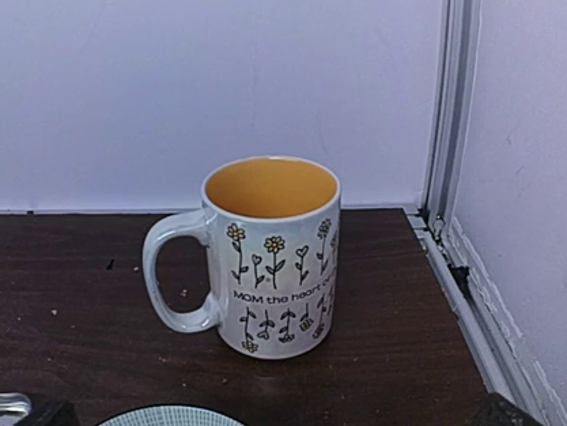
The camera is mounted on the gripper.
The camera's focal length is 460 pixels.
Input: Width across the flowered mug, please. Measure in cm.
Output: Around 11.8 cm
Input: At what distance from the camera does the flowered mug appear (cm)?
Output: Around 27.2 cm
